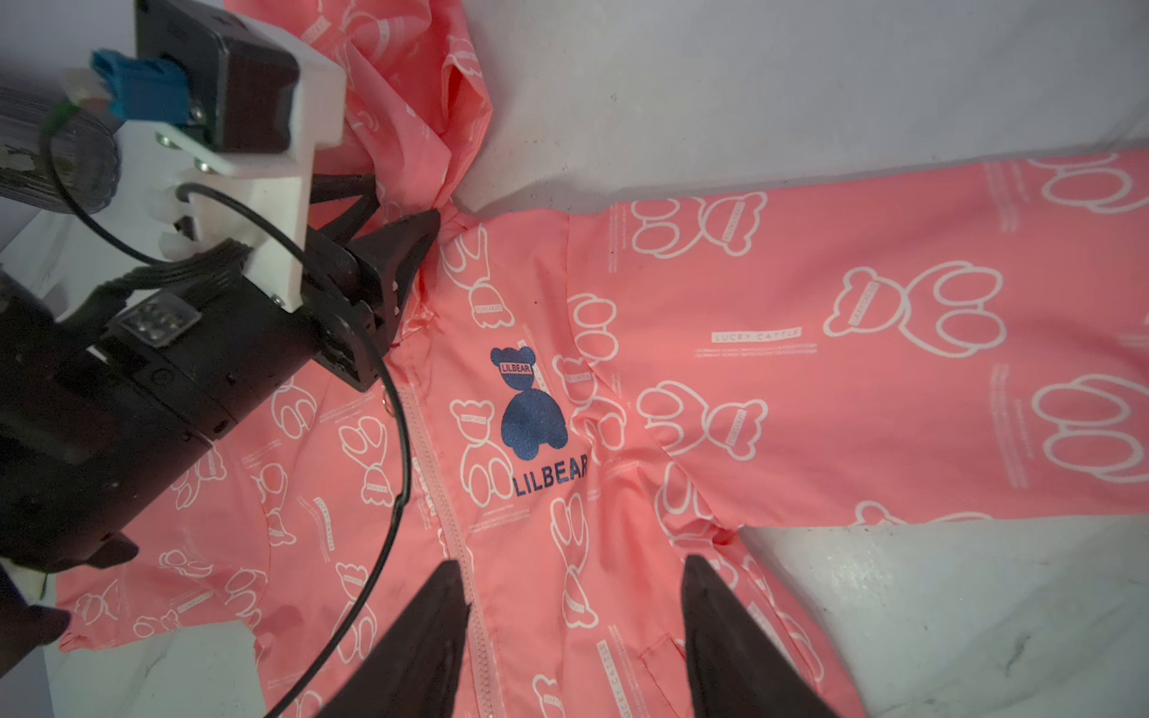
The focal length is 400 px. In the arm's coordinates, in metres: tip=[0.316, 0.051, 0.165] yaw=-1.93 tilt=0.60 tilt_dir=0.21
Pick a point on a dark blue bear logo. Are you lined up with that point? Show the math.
Dark blue bear logo: at (532, 420)
Spot straight below the gripper: (658, 460)
Error right in the image ≈ -0.075 m
Error up in the image ≈ 0.017 m
Image right, in the arm's axes = (cos(yaw), sin(yaw)) = (cos(-1.93), sin(-1.93)) = (-0.352, -0.936)
Image up, in the arm's axes = (-sin(yaw), cos(yaw)) = (0.936, -0.352)
Move = error right × image right + error up × image up = -0.075 × (-0.352, -0.936) + 0.017 × (0.936, -0.352) = (0.042, 0.064) m
Target = tip + move = (0.316, 0.051) + (0.042, 0.064) = (0.358, 0.115) m
Distance to move = √(0.042² + 0.064²) = 0.077 m
Lined up (within 0.02 m)? 0.077 ≥ 0.02, so no
